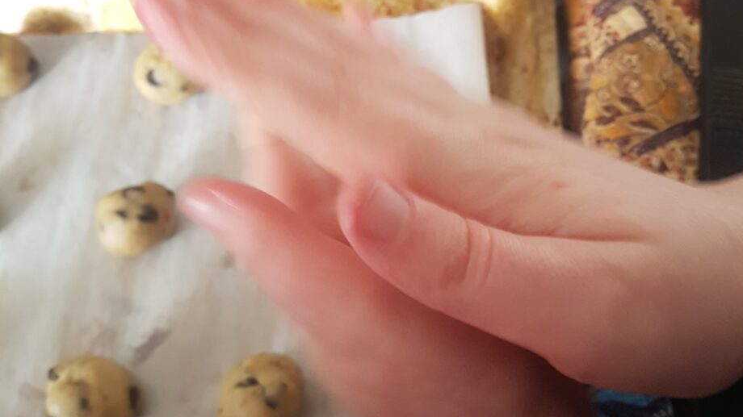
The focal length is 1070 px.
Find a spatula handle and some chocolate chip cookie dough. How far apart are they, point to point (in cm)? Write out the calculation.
Spatula handle: at (724, 46), depth ≈ 40.5 cm
Chocolate chip cookie dough: at (91, 396), depth ≈ 40.1 cm
Offset across the image ≈ 27.2 cm
Depth offset = 40.5 - 40.1 = 0.4 cm
Distance = √(offset across the image² + depth offset²) = √(27.2² + 0.4²) = 27.2 cm
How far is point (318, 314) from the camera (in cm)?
28.1
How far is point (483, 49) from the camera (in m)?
0.47
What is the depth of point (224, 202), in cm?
26.9
